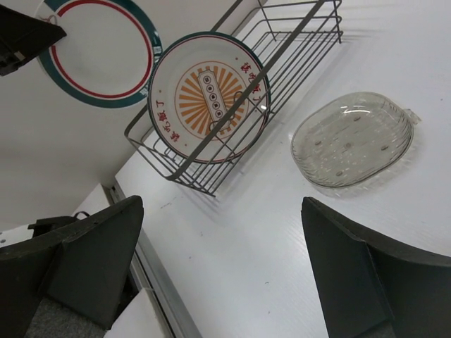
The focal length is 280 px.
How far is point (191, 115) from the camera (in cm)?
43.3
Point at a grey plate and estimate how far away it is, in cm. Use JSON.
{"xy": [352, 137], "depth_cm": 37.6}
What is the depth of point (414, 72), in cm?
37.6
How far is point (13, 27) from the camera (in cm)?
32.2
